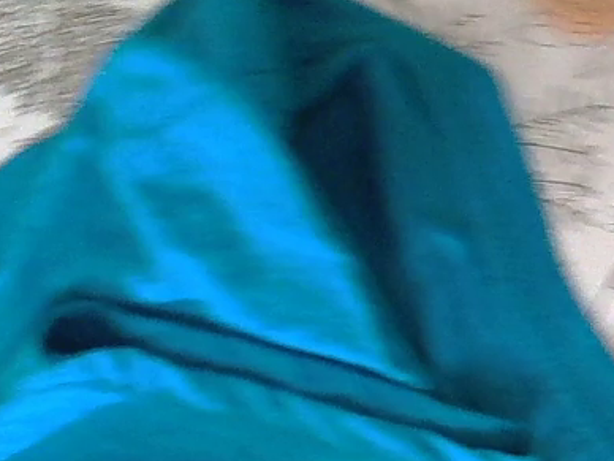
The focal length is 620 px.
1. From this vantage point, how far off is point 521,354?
The depth is 7.0 in.
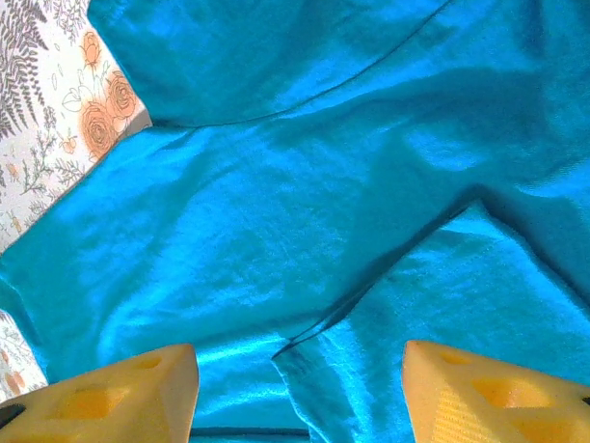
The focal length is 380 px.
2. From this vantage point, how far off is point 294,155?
The depth is 7.5 in.
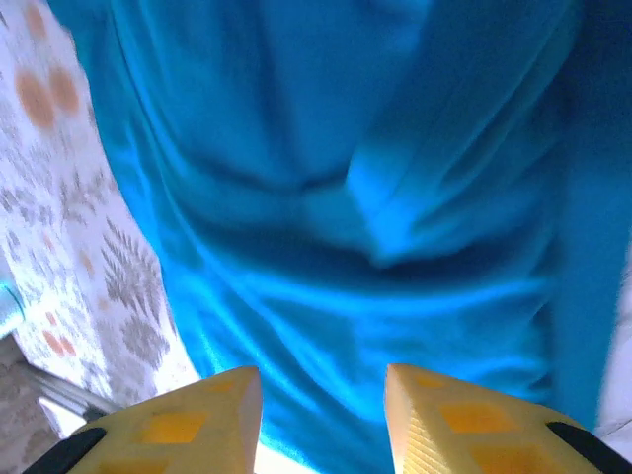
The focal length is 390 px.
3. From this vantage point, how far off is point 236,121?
The depth is 6.3 in.
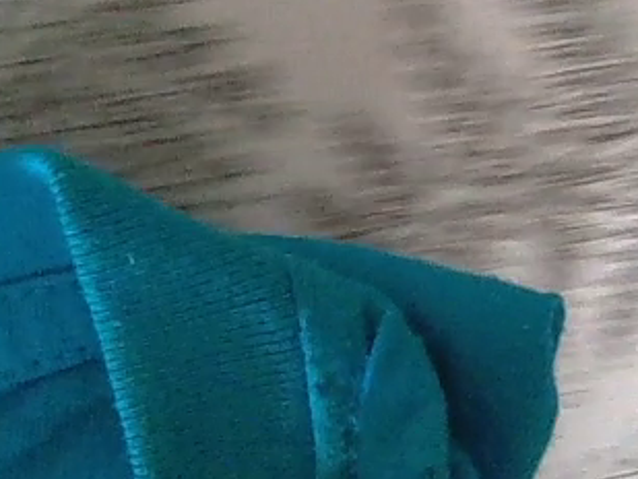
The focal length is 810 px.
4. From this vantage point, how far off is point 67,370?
The depth is 4.0 in.
